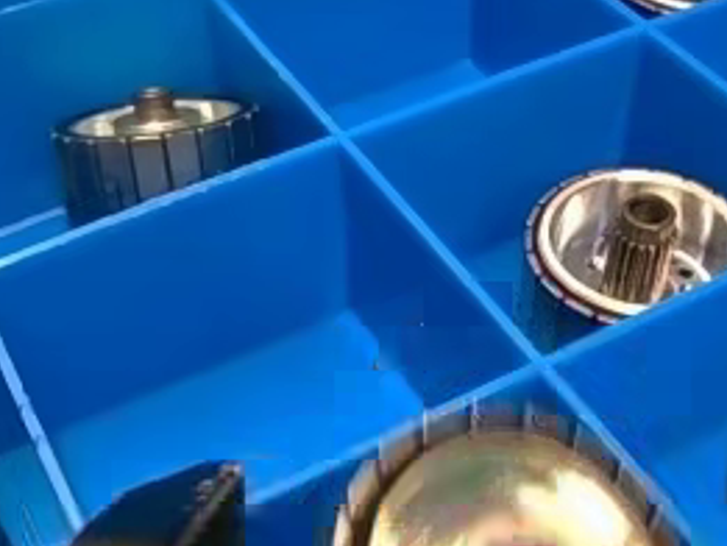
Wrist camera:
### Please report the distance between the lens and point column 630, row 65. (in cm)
Roughly 18.4 cm

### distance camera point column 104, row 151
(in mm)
Roughly 176 mm

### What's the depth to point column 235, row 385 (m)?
Roughly 0.175 m

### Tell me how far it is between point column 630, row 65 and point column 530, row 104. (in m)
Roughly 0.020 m

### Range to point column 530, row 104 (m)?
Roughly 0.178 m

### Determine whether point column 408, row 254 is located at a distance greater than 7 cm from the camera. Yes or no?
Yes

